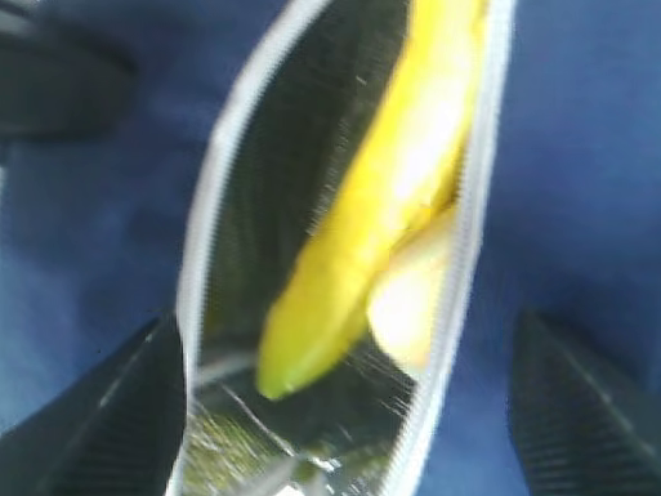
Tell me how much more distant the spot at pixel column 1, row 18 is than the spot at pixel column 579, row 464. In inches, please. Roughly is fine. 2 inches
